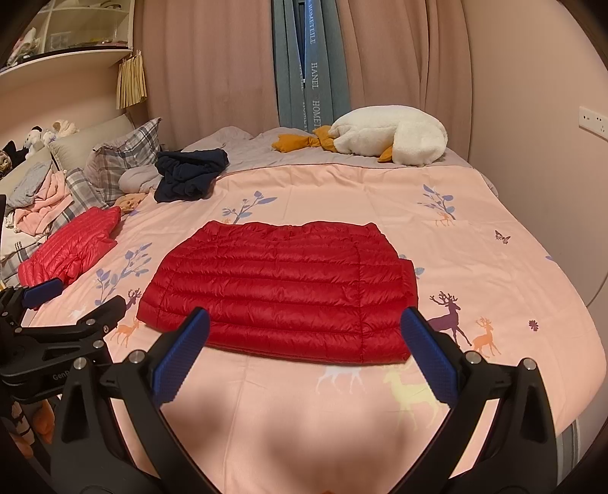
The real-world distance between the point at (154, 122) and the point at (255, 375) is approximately 154.6 cm.
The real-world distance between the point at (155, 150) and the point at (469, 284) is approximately 164.2 cm.
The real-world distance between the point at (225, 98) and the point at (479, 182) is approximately 152.8 cm.
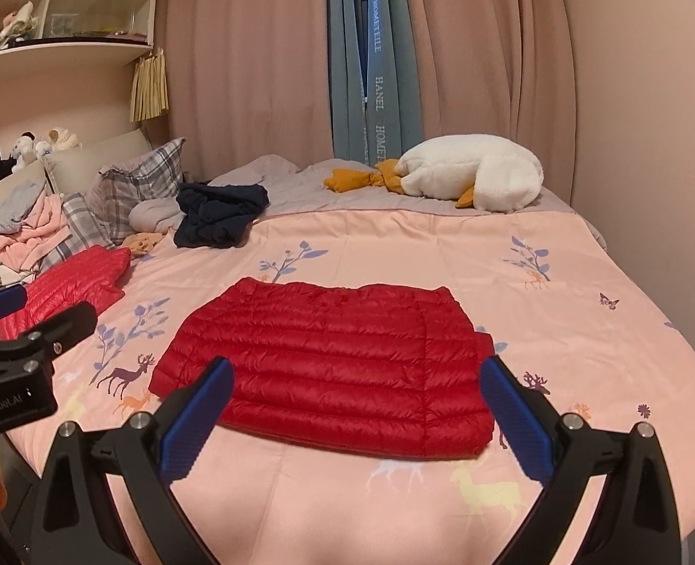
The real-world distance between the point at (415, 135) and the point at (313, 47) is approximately 69.6 cm.
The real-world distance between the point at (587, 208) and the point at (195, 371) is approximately 170.2 cm.
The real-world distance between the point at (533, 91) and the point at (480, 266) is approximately 118.7 cm.
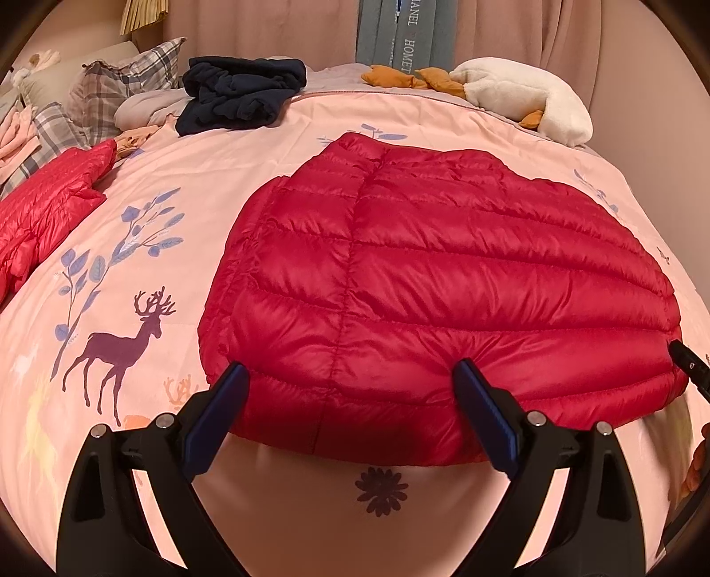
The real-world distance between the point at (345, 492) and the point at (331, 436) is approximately 3.8 cm.
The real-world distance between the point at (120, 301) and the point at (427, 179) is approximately 26.0 cm.
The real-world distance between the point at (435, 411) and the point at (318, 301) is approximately 6.8 cm.
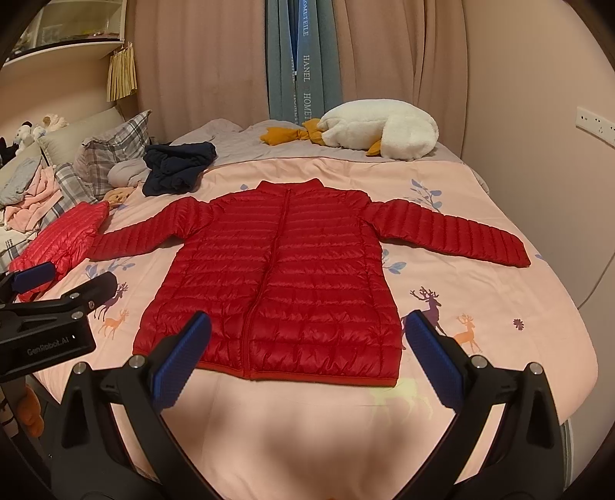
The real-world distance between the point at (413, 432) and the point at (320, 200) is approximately 53.1 cm.
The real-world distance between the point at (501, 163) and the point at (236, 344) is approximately 145.0 cm.
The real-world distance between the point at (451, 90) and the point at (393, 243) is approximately 136.4 cm.
